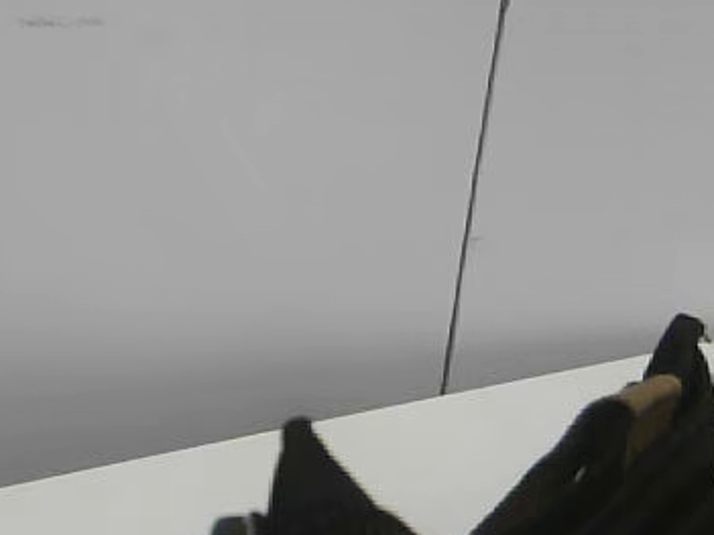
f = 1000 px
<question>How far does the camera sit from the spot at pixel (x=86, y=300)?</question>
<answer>0.575 m</answer>
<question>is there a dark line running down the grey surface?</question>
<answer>Yes, a thin dark line runs down it at a slight slant.</answer>
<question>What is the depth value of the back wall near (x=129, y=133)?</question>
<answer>0.548 m</answer>
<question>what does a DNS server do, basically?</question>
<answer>turns domain names into IP addresses</answer>
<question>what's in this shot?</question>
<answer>A plain grey panelled surface above a white one, with dark gripper parts poking in along the bottom.</answer>
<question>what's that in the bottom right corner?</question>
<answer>a dark gripper finger</answer>
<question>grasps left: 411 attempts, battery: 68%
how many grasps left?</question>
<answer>411 attempts</answer>
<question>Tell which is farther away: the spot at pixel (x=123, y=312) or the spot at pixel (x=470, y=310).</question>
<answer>the spot at pixel (x=470, y=310)</answer>
